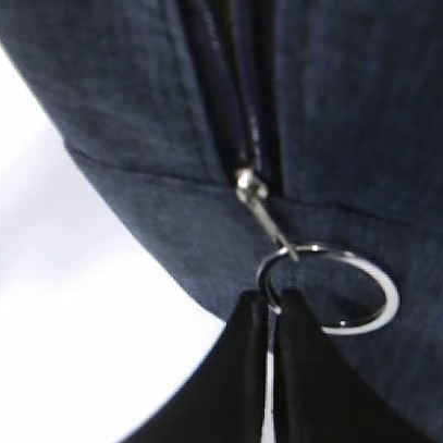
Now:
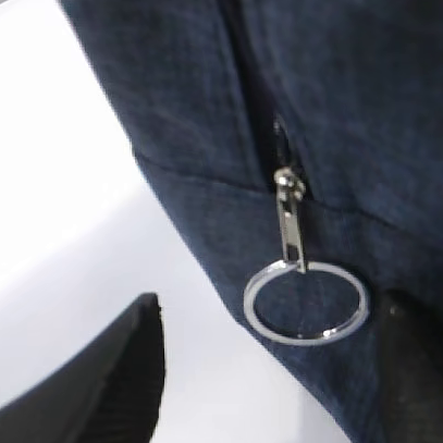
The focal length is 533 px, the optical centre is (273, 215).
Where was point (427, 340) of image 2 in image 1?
on the gripper
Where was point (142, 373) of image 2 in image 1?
on the gripper
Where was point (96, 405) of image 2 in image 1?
on the gripper
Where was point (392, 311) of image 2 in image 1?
on the gripper
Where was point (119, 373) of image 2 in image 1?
on the gripper
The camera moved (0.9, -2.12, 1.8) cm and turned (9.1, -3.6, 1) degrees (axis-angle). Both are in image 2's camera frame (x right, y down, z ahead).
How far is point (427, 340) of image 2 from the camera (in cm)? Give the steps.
Match in image 1: it moves with the camera, so can't triangulate
Depth ≈ 9.5 cm
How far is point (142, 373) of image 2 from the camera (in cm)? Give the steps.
Match in image 1: it moves with the camera, so can't triangulate
Depth ≈ 10.0 cm
